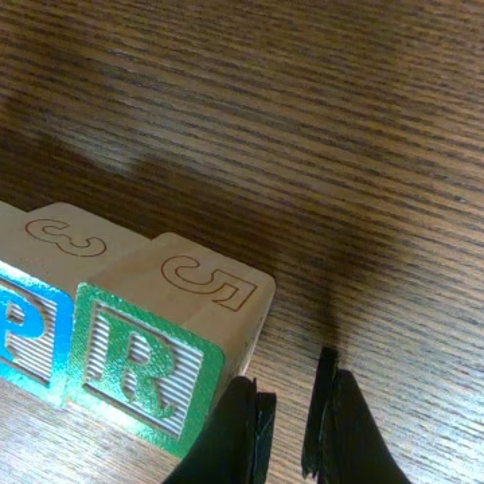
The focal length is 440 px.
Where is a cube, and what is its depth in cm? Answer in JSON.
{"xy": [172, 308], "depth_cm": 8.0}
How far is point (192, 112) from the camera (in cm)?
9.4
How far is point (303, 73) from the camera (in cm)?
8.4
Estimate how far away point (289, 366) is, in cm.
10.8
